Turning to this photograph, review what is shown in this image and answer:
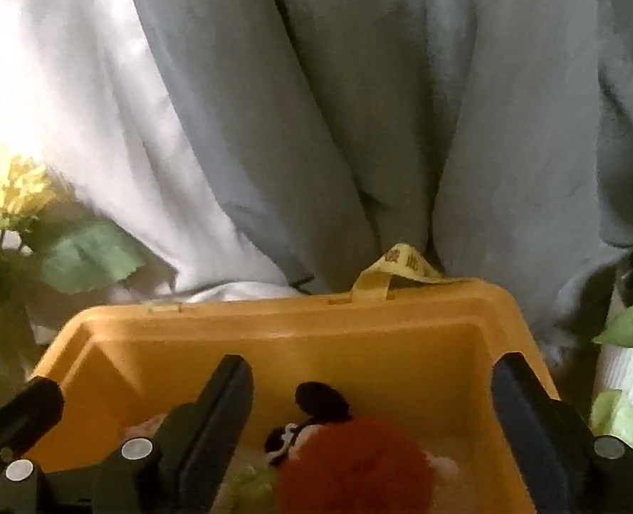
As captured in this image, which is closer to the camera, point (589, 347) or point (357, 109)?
point (357, 109)

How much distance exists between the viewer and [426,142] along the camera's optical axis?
0.945 ft

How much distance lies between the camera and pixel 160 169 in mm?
352

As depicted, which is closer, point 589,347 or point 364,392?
point 364,392

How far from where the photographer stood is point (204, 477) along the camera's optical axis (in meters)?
0.078

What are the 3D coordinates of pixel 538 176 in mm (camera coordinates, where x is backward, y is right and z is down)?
(-234, 131, -48)

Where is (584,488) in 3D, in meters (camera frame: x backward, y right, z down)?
(-0.061, 0.047, 0.043)

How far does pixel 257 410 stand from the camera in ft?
0.960

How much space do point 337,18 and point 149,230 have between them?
0.728 ft

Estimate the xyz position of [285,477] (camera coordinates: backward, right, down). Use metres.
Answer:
(-0.203, -0.018, 0.111)

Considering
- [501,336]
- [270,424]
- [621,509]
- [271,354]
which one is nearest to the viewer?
[621,509]

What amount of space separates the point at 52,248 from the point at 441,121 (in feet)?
1.023

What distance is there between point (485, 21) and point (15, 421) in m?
0.259

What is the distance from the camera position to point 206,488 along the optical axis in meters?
0.077

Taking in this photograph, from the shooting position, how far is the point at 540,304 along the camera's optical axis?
0.304 metres

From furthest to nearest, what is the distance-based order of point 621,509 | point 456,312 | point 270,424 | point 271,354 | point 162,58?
point 162,58 → point 270,424 → point 271,354 → point 456,312 → point 621,509

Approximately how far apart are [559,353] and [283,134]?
11.51 inches

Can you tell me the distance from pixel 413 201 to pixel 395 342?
4.38 inches

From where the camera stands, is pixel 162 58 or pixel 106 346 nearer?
pixel 106 346

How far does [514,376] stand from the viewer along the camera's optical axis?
0.093 meters

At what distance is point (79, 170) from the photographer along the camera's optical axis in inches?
12.26

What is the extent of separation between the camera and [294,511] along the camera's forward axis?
0.190m

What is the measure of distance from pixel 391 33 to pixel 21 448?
276 millimetres
